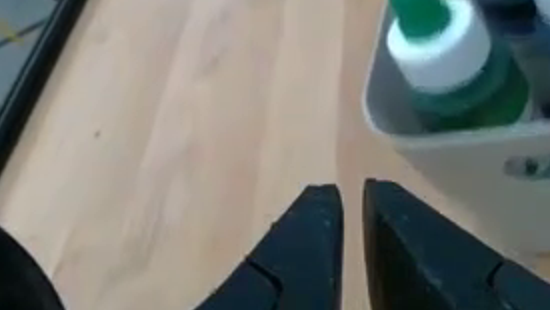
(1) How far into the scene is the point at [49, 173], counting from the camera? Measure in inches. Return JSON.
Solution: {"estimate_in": 18.7}
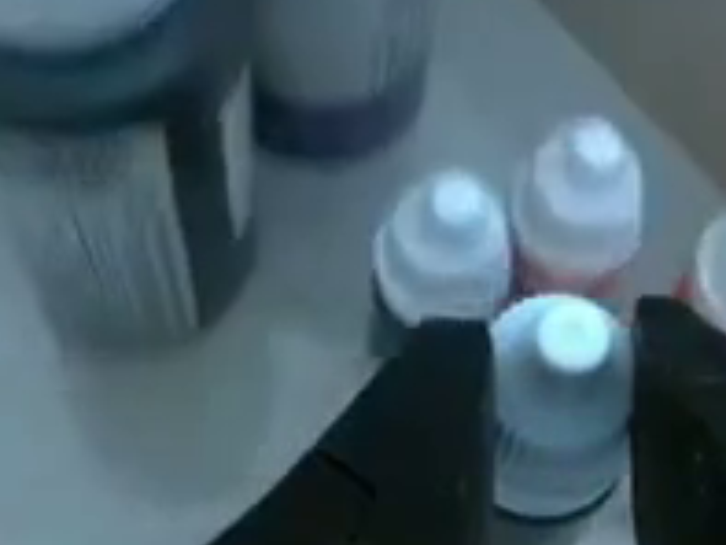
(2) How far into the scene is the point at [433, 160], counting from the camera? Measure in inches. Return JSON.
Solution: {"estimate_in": 8.0}
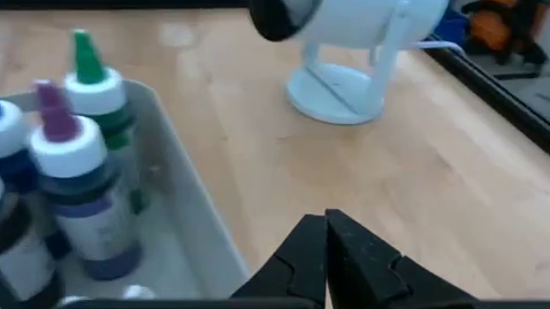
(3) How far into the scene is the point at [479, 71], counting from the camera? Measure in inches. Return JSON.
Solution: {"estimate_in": 17.1}
